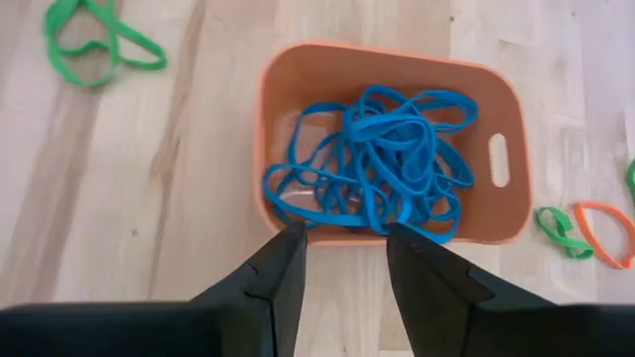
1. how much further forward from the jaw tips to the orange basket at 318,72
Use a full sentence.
The remaining forward travel before the fingers are even with the orange basket at 318,72 is 4 inches.
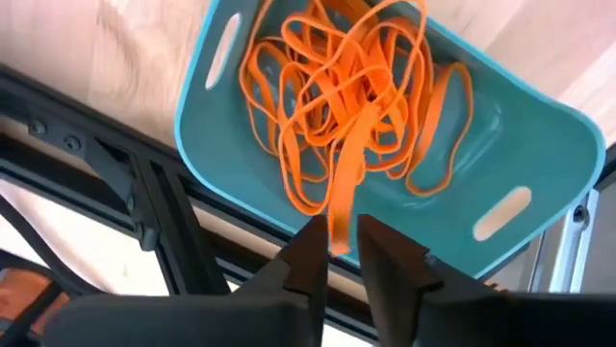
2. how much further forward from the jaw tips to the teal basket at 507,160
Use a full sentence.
The remaining forward travel before the fingers are even with the teal basket at 507,160 is 2 inches.
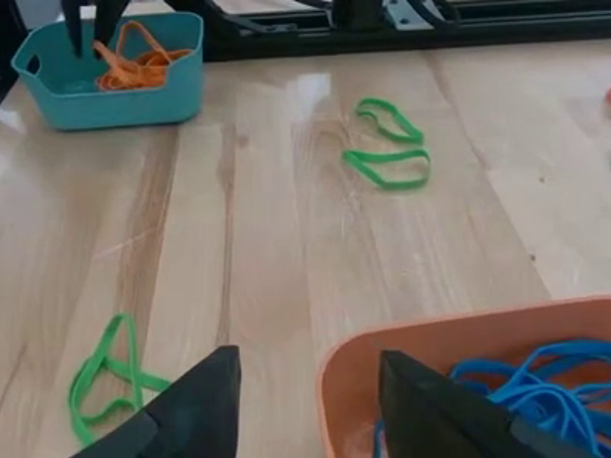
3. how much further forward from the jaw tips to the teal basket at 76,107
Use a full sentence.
The remaining forward travel before the fingers are even with the teal basket at 76,107 is 13 inches.
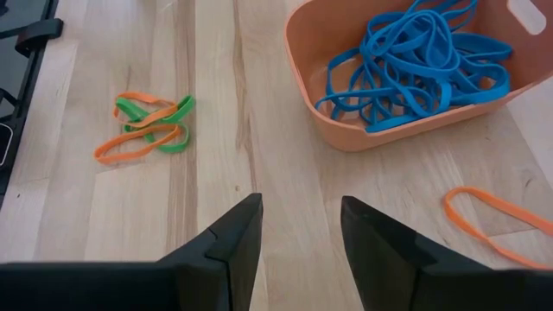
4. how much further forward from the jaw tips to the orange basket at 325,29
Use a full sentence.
The remaining forward travel before the fingers are even with the orange basket at 325,29 is 5 inches.
